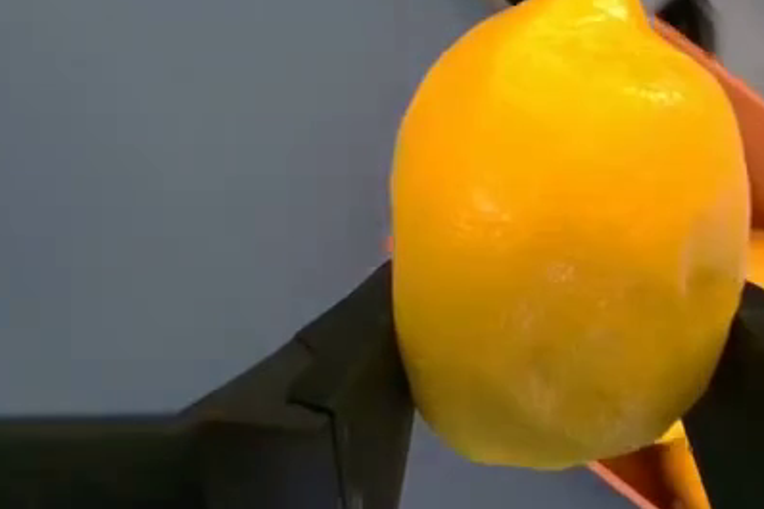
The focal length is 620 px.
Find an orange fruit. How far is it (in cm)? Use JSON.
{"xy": [571, 183], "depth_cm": 6.7}
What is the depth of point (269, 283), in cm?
25.9
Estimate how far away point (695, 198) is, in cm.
6.9
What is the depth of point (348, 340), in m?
0.072
